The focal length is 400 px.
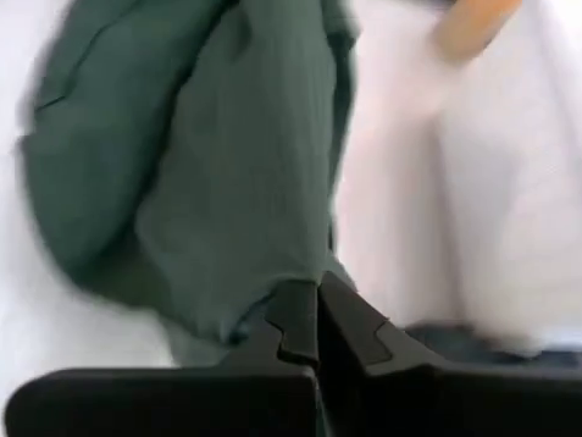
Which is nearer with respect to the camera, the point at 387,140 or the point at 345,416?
the point at 345,416

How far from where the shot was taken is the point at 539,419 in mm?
36

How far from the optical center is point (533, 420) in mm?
36

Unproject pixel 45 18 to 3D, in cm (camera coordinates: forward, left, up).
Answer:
(43.0, 27.9, 22.7)

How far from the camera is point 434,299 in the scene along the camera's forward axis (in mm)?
484

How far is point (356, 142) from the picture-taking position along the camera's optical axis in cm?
54.4

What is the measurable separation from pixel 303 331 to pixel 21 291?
33.5 centimetres

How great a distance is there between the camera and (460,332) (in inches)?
16.73

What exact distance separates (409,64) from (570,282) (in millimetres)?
451

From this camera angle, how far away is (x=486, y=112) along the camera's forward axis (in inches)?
18.12

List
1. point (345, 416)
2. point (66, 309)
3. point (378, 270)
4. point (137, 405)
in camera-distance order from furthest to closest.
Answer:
point (378, 270) > point (66, 309) > point (345, 416) > point (137, 405)

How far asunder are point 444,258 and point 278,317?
48.2 centimetres

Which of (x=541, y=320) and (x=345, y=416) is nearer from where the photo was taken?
(x=345, y=416)

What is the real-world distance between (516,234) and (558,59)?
166 millimetres

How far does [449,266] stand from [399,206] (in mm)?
97

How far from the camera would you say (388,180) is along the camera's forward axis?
537 millimetres

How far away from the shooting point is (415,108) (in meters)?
0.620

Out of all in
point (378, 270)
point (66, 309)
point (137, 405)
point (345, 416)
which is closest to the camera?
point (137, 405)

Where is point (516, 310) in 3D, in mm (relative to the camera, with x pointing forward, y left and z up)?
(382, -213, -87)

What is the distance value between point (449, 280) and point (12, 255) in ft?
1.544

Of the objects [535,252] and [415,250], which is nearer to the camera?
[535,252]

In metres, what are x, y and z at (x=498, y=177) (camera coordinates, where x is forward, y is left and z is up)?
(0.425, -0.217, 0.043)

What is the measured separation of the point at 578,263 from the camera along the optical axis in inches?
12.74
